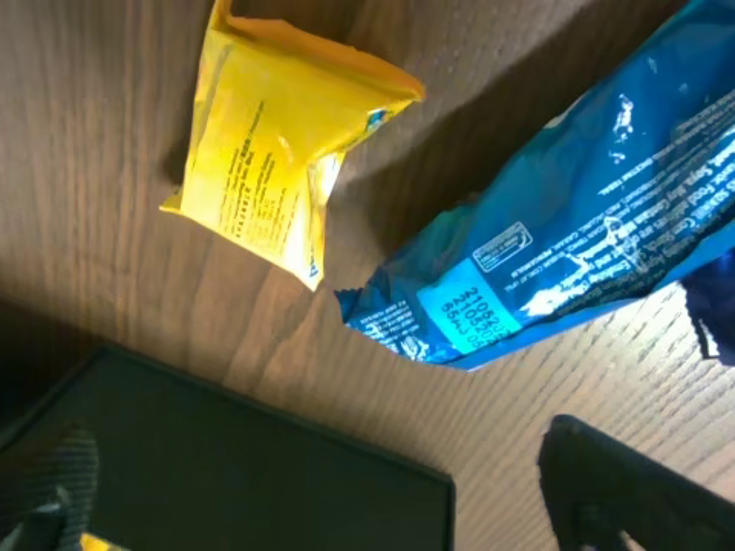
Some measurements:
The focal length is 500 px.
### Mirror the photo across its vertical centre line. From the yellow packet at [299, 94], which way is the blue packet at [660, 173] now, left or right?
left

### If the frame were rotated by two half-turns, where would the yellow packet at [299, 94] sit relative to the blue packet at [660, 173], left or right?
left

